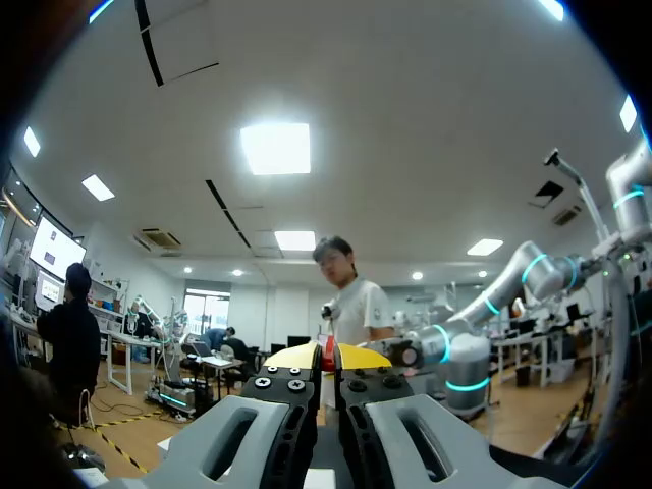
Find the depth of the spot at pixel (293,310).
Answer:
approximately 15.8 feet
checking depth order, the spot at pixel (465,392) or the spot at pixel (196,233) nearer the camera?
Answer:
the spot at pixel (465,392)
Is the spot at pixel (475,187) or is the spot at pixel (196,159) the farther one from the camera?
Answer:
the spot at pixel (475,187)
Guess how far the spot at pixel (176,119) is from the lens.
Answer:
approximately 4.1 feet
